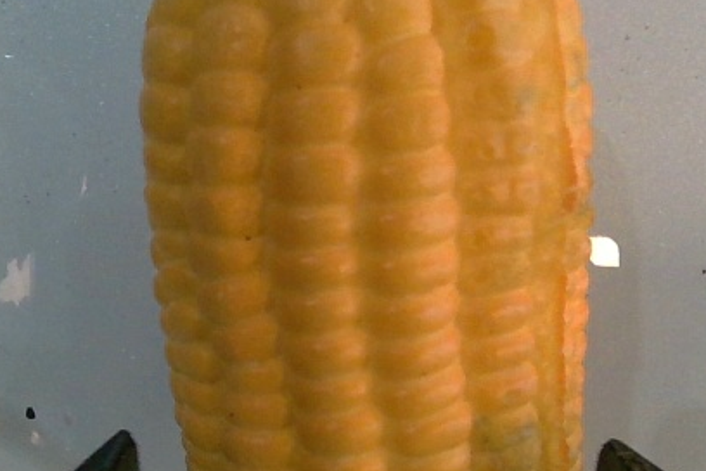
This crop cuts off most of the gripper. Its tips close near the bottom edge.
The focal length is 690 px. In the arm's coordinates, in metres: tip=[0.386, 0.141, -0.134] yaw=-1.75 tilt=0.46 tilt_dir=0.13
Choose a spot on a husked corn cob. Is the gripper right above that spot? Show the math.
Husked corn cob: at (371, 316)
Where the gripper would land: (363, 460)
Offset right in the image ≈ 0.002 m
Offset up in the image ≈ 0.025 m
Image right, in the arm's axes = (cos(yaw), sin(yaw)) = (cos(-1.75), sin(-1.75)) = (-0.178, -0.984)
Image up, in the arm's axes = (-sin(yaw), cos(yaw)) = (0.984, -0.178)
Move = offset right · image right + offset up · image up = 0.002 · (-0.178, -0.984) + 0.025 · (0.984, -0.178) = (0.024, -0.006) m
New position = tip + move = (0.386, 0.141) + (0.024, -0.006) = (0.410, 0.135) m
Distance to move = √(0.024² + (-0.006)²) = 0.025 m
Lined up (within 0.02 m)? 0.025 ≥ 0.02, so no
